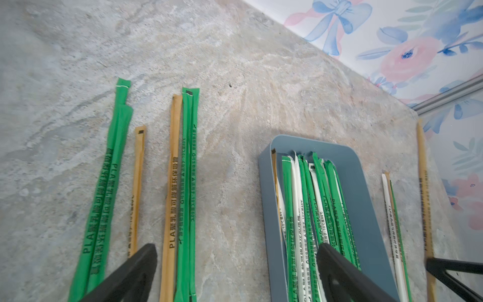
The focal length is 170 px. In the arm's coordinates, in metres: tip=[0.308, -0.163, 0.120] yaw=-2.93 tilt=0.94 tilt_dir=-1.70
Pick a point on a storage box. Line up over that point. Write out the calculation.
Storage box: at (268, 209)
Spot straight below the gripper: (198, 239)
Error right in the picture ~ 0.079 m
Error up in the picture ~ 0.030 m
Picture right, in the arm's axes = (cos(yaw), sin(yaw)) = (cos(-2.93), sin(-2.93)) = (-0.978, -0.210)
Picture up, in the arm's axes = (-sin(yaw), cos(yaw)) = (0.210, -0.978)
Move = error right * picture right + error up * picture up = 0.079 * (-0.978, -0.210) + 0.030 * (0.210, -0.978) = (-0.071, -0.046) m
Target = tip + move = (0.308, -0.163) + (-0.071, -0.046) = (0.237, -0.209) m
Length of the move = sqrt((-0.071)**2 + (-0.046)**2) = 0.085 m
Lined up before the move (within 0.02 m)? 0.085 >= 0.02, so no
